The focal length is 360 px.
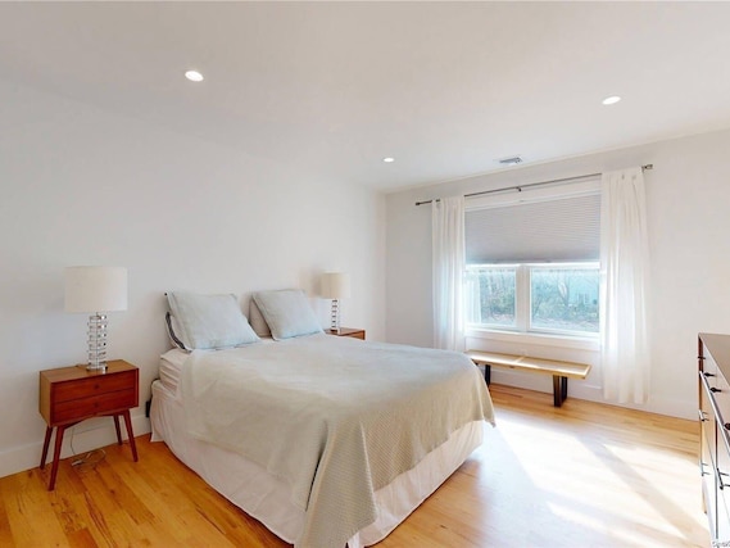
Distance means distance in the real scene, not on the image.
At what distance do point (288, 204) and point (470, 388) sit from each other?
8.62 feet

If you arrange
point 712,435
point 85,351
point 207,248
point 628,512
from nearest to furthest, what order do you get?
1. point 712,435
2. point 628,512
3. point 85,351
4. point 207,248

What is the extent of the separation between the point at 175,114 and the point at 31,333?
1.80m

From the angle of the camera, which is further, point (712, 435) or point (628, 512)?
point (628, 512)

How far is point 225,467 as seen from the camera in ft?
6.46

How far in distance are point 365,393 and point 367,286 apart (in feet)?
10.5

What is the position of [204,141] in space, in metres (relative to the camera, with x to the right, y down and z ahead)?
(-1.44, -1.18, 3.12)

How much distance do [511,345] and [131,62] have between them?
4195mm

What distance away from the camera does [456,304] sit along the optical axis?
14.5ft

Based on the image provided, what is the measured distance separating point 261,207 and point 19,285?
1.98 metres

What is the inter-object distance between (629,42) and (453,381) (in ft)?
6.76

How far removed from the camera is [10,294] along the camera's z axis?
2147mm

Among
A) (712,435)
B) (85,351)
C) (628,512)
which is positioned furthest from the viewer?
(85,351)

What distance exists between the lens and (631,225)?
11.1 feet

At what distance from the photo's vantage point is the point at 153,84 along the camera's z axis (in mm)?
2194

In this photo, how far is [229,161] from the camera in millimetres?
3313

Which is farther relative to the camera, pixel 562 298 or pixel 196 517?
pixel 562 298

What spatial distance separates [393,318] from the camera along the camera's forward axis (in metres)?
5.14

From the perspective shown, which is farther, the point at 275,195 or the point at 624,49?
the point at 275,195

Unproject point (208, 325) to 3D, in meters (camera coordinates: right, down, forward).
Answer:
(-1.25, 0.41, 2.78)

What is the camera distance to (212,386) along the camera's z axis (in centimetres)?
209

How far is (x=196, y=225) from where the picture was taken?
3073 mm

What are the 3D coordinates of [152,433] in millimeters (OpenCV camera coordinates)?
(-1667, 1241, 2701)
